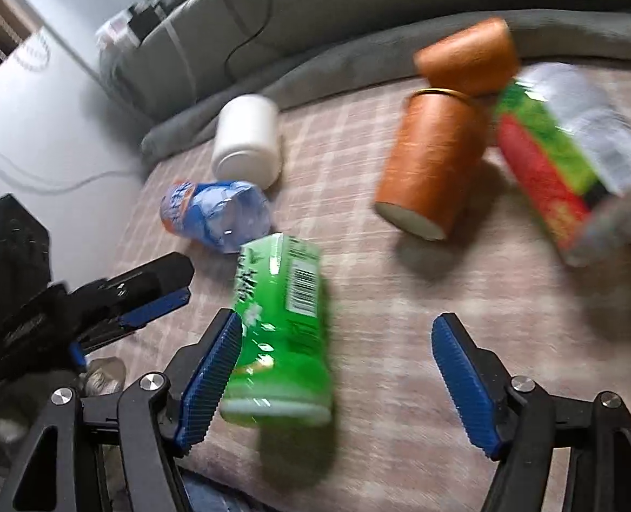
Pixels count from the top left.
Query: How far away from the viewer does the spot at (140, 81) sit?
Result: I'd say 47.1 cm.
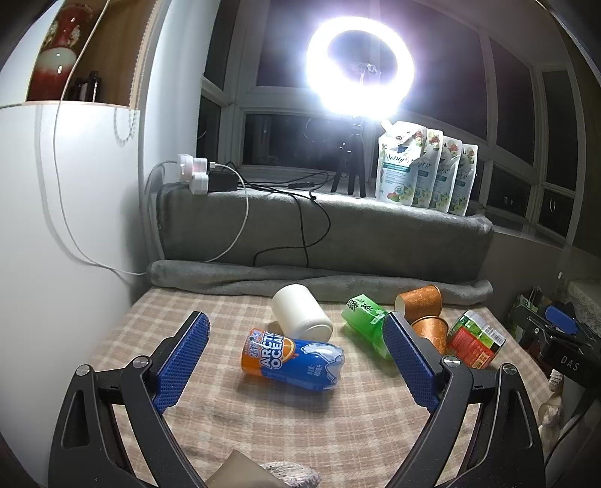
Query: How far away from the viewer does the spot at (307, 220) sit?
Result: I'd say 44.9 cm.
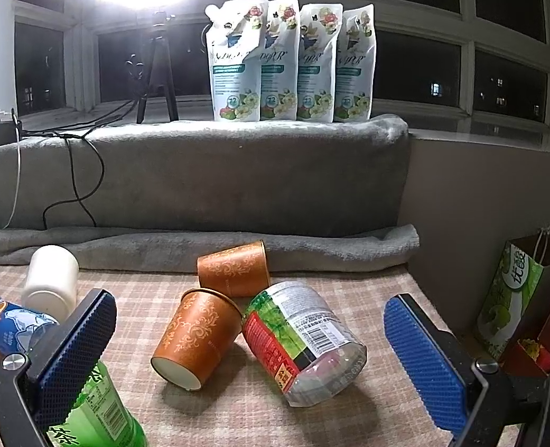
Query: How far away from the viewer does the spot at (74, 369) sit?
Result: I'd say 7.2 cm.
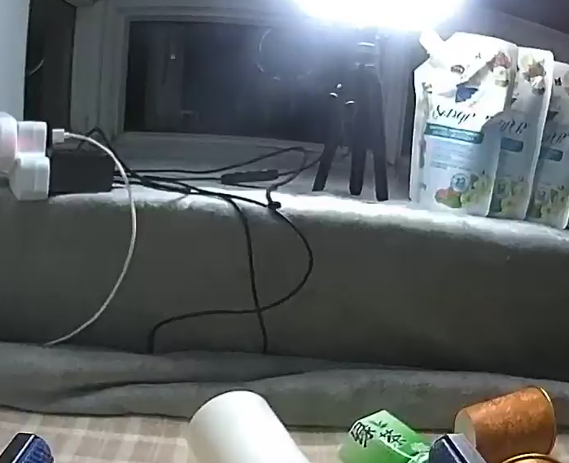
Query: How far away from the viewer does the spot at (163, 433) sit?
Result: I'd say 41.4 cm.
